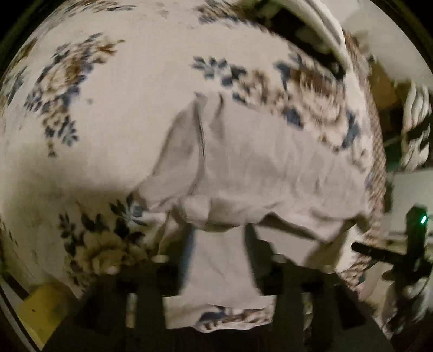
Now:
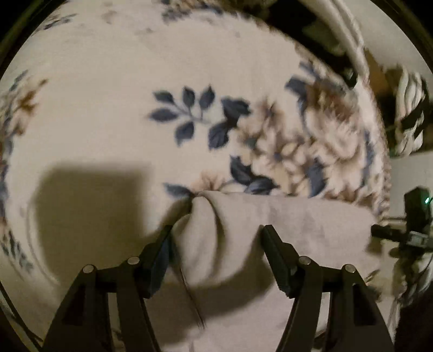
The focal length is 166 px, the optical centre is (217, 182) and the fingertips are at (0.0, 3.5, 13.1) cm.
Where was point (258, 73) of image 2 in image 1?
[255, 56]
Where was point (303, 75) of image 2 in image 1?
[289, 61]
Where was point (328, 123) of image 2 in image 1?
[305, 91]
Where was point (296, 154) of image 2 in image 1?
[277, 102]
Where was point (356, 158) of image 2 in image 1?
[336, 124]
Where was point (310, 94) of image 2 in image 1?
[292, 72]
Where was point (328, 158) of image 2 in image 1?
[305, 111]
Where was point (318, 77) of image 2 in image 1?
[304, 65]
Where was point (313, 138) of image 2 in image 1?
[291, 96]
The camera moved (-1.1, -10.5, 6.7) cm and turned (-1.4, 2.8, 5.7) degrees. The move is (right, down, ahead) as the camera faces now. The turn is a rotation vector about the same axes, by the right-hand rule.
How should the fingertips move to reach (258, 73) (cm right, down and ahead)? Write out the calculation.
Same point in image 1: (255, 56)
Lens distortion: too large to triangulate
Depth ≈ 13.7 cm
Right of the camera ≈ 4.1 cm
Down from the camera ≈ -11.0 cm
From the fingertips = (right, down, depth) - fingertips = (4.1, -11.0, 13.7) - (0.0, 3.5, 13.1) = (4.1, -14.5, 0.6) cm
Is that point where the fingertips would close? no
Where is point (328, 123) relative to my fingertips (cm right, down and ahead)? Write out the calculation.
Same point in image 1: (305, 91)
Lens distortion: too large to triangulate
Depth ≈ 16.6 cm
Right of the camera ≈ 14.1 cm
Down from the camera ≈ -7.5 cm
From the fingertips = (right, down, depth) - fingertips = (14.1, -7.5, 16.6) - (0.0, 3.5, 13.1) = (14.1, -11.0, 3.5) cm
Is that point where the fingertips would close? no
